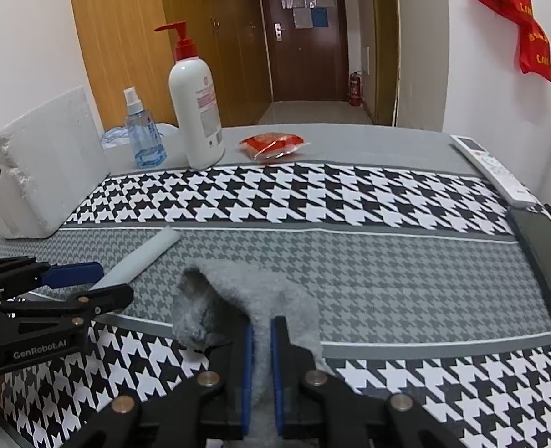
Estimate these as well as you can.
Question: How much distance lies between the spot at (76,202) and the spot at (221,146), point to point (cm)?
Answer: 22.3 centimeters

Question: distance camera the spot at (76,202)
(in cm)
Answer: 32.4 centimeters

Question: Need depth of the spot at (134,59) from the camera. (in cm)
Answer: 115.4 centimeters

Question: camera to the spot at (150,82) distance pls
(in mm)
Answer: 1239 millimeters

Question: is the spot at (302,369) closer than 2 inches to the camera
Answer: no

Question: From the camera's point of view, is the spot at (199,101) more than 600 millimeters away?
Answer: no

